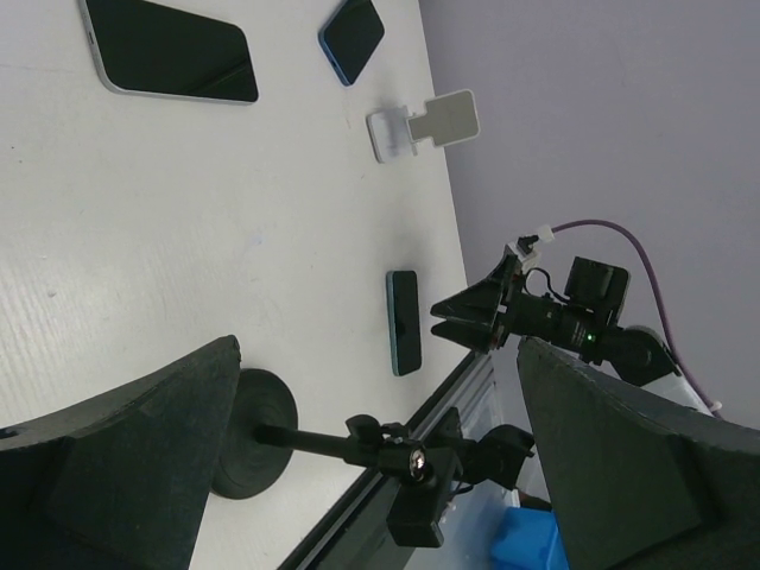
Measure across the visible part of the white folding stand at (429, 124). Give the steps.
Actual size ~ 14.3 cm
Endpoints: (372, 139), (476, 113)
Size in pixels = sqrt((476 - 372)**2 + (139 - 113)**2) = 107 px
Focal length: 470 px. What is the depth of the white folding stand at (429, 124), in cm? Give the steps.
Distance = focal length * actual size / size in pixels = 470 * 14.3 / 107 = 62.8 cm
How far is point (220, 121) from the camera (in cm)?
41.0
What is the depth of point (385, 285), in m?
0.632
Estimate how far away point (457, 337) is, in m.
0.666
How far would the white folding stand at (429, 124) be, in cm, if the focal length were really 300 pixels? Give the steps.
Distance = focal length * actual size / size in pixels = 300 * 14.3 / 107 = 40.1 cm
